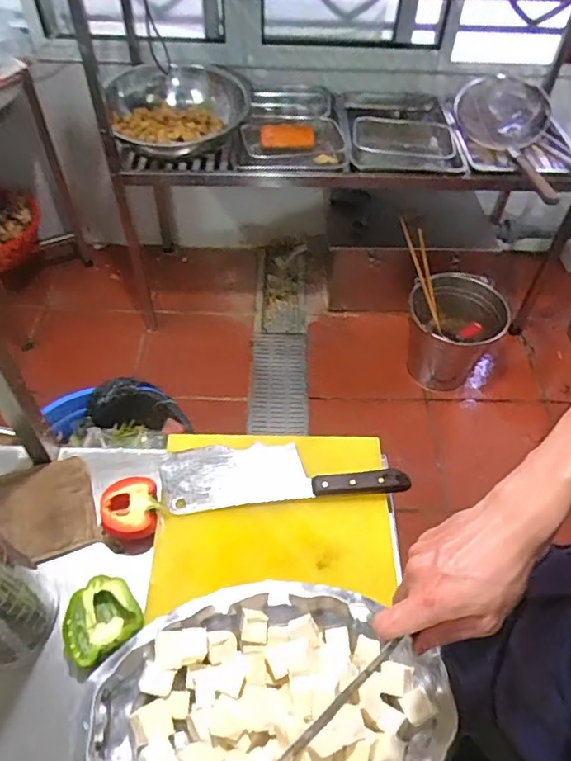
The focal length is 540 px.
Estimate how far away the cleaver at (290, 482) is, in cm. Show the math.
Opposite edges: (161, 504), (410, 479)
Actual size ≈ 33.4 cm
Apparent size = √((410 − 161)² + (504 − 479)²) = 250 px
Distance from the camera = focal length × actual size ÷ apparent size = 540 × 33.4 ÷ 250 = 72.1 cm
